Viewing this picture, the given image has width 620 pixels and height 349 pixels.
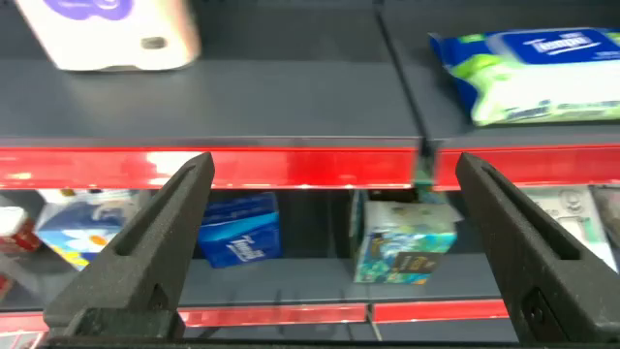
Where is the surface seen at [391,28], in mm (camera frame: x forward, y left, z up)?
(436, -109, 196)

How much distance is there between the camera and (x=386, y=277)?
1.959 ft

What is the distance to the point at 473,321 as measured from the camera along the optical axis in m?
0.62

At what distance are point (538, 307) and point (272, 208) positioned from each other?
49.4cm

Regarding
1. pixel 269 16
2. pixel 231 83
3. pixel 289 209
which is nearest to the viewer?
pixel 231 83

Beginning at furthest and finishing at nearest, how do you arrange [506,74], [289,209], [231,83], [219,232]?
[289,209] > [219,232] > [231,83] > [506,74]

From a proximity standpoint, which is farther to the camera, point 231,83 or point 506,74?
point 231,83

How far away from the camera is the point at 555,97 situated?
27.7cm

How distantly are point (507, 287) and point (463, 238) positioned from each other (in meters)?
0.66

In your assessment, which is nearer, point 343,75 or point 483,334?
point 343,75

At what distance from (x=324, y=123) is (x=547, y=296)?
23.8cm

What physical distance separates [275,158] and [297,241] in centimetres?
42.4

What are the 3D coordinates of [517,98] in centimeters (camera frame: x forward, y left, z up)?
(27.5, -17.7, 6.4)

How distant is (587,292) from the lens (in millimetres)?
69

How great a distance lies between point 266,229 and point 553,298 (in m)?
0.52

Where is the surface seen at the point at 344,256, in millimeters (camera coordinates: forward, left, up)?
(661, -67, -172)

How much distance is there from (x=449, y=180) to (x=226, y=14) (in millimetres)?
376

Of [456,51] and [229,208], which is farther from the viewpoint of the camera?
[229,208]

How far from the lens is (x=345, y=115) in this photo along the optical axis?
307 mm

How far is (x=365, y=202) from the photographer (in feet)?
1.61

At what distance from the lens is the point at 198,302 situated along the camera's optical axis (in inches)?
23.55

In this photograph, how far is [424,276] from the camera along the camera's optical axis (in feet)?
1.95

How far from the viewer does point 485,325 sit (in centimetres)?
62.1
